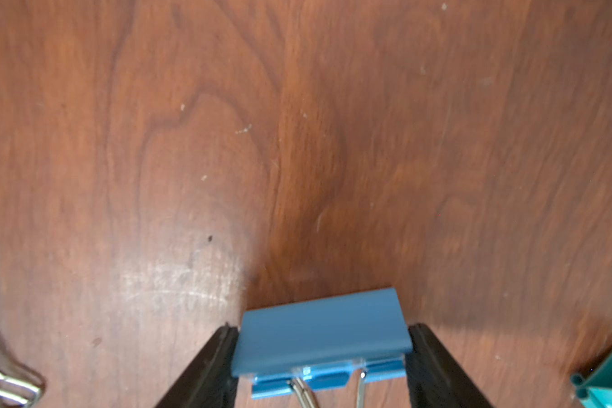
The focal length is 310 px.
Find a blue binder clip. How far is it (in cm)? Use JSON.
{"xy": [304, 344], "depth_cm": 8.5}
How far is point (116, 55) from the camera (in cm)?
8.5
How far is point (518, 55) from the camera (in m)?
0.086
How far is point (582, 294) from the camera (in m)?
0.103
